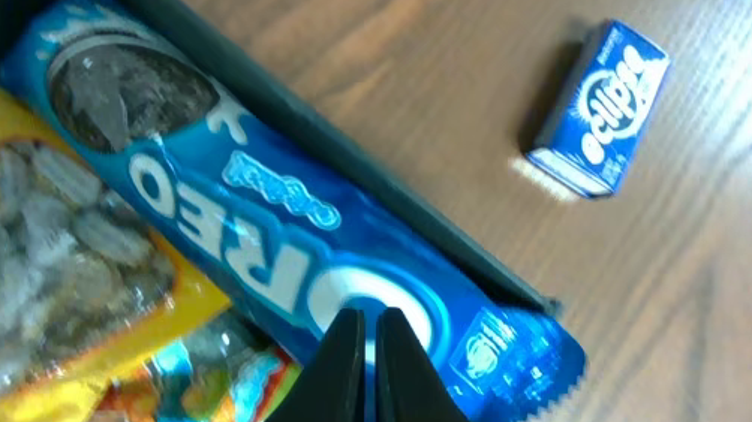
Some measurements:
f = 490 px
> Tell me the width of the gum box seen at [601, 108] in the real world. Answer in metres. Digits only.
0.041
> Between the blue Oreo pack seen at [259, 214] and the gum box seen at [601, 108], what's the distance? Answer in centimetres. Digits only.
16.3
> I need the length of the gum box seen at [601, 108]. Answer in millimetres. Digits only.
82
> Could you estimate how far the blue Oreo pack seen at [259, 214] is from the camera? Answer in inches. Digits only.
4.8
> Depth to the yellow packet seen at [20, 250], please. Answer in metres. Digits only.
0.139
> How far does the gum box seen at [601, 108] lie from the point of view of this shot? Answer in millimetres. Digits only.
214
